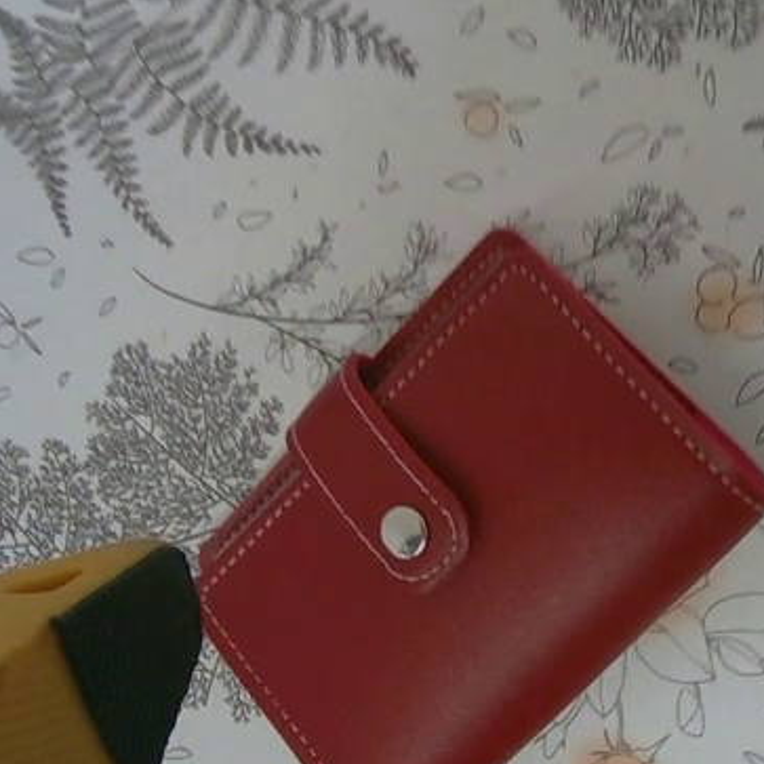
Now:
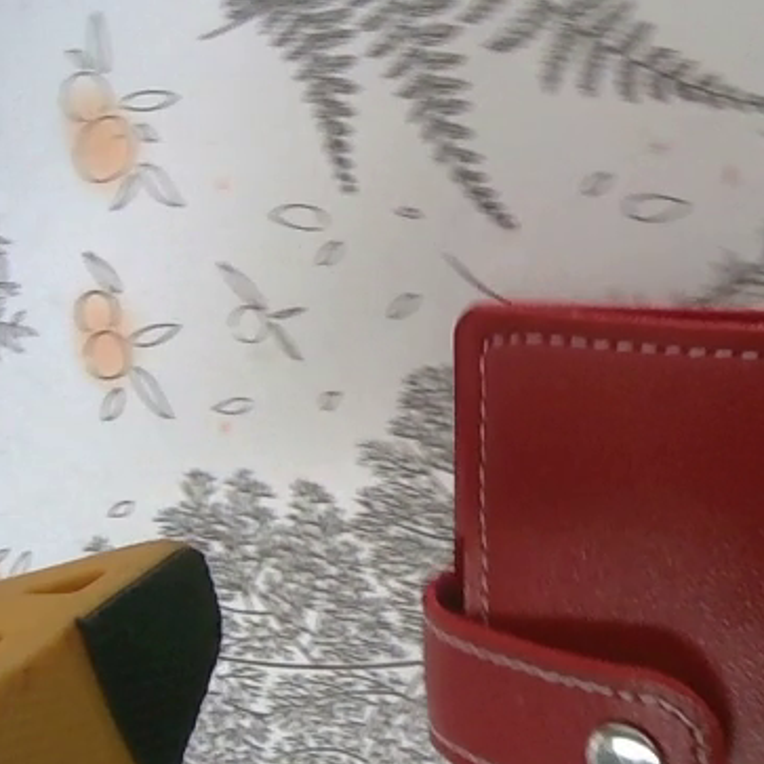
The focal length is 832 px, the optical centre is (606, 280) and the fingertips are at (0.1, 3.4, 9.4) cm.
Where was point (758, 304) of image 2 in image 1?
[318, 271]
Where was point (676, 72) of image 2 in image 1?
[258, 135]
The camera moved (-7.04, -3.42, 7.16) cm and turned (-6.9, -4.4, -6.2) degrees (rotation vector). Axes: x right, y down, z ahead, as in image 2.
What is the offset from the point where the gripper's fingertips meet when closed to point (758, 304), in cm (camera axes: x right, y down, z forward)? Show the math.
Same point in image 1: (318, 271)
Lens distortion: small
With the camera's turn undone = (318, 271) rotated by (6.9, 4.4, 6.2) degrees = (393, 144)
Shift in x = 393 - 758 = -365 px
Pixels from centre = 393 - 606 = -213 px
Depth = (focal length * move right - pixels from centre * move ahead) / shift = (832 * (-7.04) - (-213) * 7.16) / (-365) = (-5857.28 - (-1525.08)) / (-365) = -4332.2 / (-365) = 11.9 cm
Right of the camera = (x - centre x) * depth / focal length = (758 - 606) * 11.9 / 832 = 2.2 cm
Down from the camera = (y - centre y) * depth / focal length = (304 - 280) * 11.9 / 832 = 0.3 cm
From the fingertips = (right, down, depth) - fingertips = (2.2, 0.3, 11.9) - (0.1, 3.4, 9.4) = (2.1, -3.1, 2.5) cm
Between the fingers? no
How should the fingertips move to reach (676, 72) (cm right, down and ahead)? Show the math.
Same point in image 1: (258, 135)
Lens distortion: small
With the camera's turn undone = (258, 135) rotated by (6.9, 4.4, 6.2) degrees = (344, 1)
Shift in x = 344 - 676 = -332 px
Pixels from centre = 344 - 606 = -262 px
Depth = (focal length * move right - pixels from centre * move ahead) / shift = (832 * (-7.04) - (-262) * 7.16) / (-332) = (-5857.28 - (-1875.92)) / (-332) = -3981.36 / (-332) = 12.0 cm
Right of the camera = (x - centre x) * depth / focal length = (676 - 606) * 12.0 / 832 = 1.0 cm
Down from the camera = (y - centre y) * depth / focal length = (72 - 280) * 12.0 / 832 = -3.0 cm
From the fingertips = (right, down, depth) - fingertips = (1.0, -3.0, 12.0) - (0.1, 3.4, 9.4) = (0.9, -6.4, 2.6) cm
Between the fingers? no
